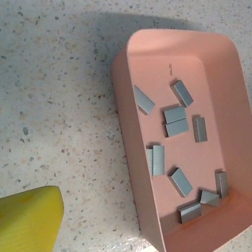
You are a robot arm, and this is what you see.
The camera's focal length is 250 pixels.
- In this image, how far are the gripper's fingertips from the pink tray @ (137, 168)?
- around 10.0 cm
